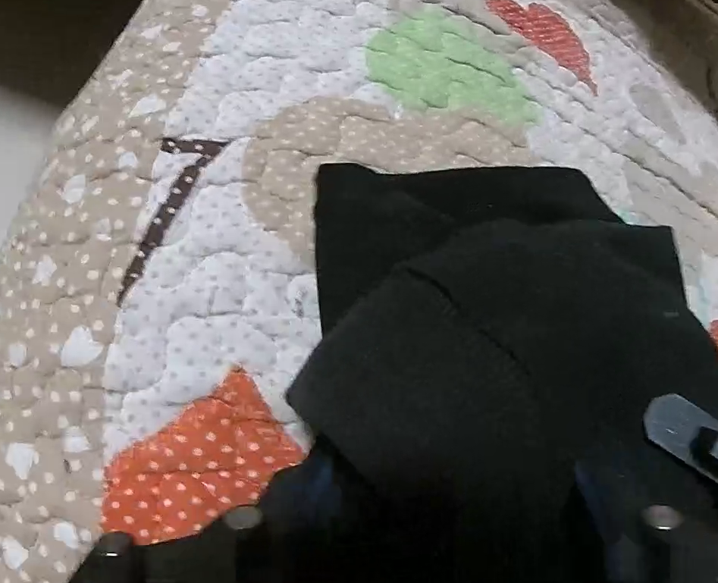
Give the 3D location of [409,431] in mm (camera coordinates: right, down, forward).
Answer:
(12, 36, 114)

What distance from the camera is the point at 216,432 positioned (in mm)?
118

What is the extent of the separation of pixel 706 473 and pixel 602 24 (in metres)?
0.357

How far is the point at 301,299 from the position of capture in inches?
5.46

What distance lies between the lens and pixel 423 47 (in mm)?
204

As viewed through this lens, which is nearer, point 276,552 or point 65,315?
point 276,552

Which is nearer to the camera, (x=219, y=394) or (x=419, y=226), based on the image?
(x=219, y=394)

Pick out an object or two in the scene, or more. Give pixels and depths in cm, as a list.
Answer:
- black pants [492, 368]: 12.4 cm
- quilt [211, 262]: 13.5 cm

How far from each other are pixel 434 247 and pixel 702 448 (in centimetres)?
11.2

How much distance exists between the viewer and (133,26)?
0.193m

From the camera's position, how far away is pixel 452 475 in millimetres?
109

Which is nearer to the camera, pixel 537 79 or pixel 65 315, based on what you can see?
pixel 65 315

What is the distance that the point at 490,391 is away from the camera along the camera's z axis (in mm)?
121

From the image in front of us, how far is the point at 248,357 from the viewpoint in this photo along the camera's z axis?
0.420ft

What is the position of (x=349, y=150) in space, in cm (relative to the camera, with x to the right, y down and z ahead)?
(-0.5, -5.1, 16.4)

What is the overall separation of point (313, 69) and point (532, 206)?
10.4 centimetres

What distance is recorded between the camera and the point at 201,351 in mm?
125

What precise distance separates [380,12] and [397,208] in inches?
4.82
